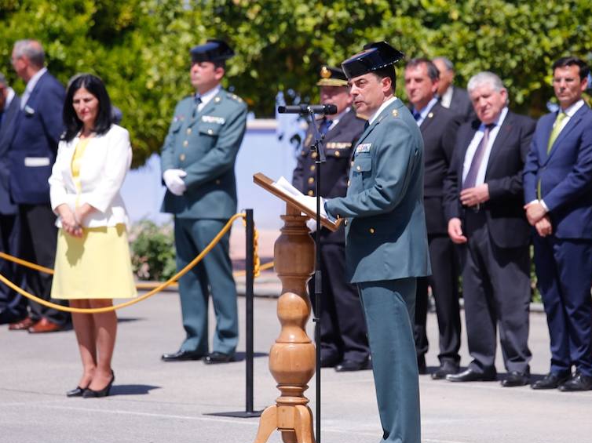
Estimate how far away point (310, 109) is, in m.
13.617
